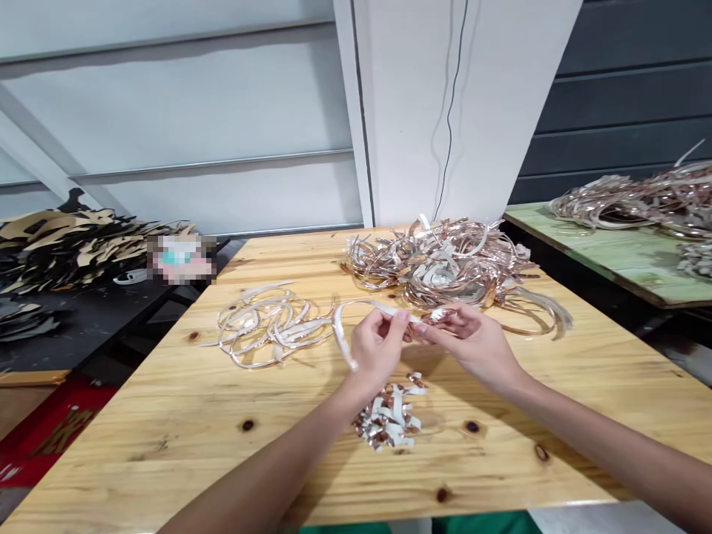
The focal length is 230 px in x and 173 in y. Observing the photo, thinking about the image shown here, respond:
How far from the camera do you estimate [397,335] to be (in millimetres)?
284

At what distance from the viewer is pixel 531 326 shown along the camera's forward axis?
0.379 m

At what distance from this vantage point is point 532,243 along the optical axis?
2.765ft

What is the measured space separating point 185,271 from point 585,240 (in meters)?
0.973

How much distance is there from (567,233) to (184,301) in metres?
1.197

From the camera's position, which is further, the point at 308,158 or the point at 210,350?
the point at 308,158

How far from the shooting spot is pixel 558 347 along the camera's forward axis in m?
0.335

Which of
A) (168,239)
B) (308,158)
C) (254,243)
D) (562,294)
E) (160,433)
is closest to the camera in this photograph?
(160,433)

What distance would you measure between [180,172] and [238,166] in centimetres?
19.1

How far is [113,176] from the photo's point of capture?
73.6 cm

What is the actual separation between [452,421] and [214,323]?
0.440 meters

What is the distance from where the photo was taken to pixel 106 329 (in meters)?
0.444

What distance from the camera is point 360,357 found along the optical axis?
0.269 metres

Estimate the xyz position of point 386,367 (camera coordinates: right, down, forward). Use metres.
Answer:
(0.034, 0.153, 0.263)

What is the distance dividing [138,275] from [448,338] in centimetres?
73.1

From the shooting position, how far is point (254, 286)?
1.840 ft

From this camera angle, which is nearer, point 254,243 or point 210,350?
point 210,350

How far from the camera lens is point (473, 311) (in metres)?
0.280

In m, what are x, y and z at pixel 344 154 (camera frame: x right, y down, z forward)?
(-0.034, -0.435, 0.683)

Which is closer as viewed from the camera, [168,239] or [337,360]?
[337,360]

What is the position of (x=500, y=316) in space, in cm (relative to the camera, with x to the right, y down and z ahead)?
(25.4, 11.7, 40.7)

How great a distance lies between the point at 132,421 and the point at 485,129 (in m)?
1.016

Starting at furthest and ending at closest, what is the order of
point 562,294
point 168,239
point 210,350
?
1. point 168,239
2. point 562,294
3. point 210,350
